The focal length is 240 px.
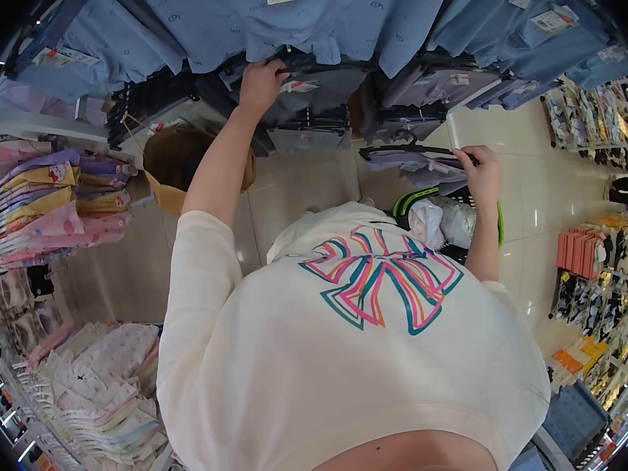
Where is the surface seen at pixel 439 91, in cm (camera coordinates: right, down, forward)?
(34.9, -41.1, 52.4)

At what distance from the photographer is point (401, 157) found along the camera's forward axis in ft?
1.595

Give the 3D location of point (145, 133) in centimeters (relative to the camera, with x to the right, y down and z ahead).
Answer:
(-39.3, -24.0, 42.3)

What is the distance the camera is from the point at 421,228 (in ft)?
2.976

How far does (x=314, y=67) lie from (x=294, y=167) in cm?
84.6

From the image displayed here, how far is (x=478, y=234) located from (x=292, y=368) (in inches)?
14.21

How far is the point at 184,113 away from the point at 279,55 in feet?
0.814

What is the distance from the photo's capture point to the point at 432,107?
2.433ft

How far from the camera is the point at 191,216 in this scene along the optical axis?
0.243 m

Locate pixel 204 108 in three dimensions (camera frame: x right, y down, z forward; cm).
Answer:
(-24.7, -28.7, 44.8)

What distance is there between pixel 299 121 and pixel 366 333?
2.694ft

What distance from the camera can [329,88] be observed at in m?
0.487

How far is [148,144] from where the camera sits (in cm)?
42.1

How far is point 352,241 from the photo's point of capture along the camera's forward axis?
30.5cm

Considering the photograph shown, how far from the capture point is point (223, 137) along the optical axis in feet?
0.977

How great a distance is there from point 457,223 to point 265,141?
35.59 inches

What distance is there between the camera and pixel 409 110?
2.391ft
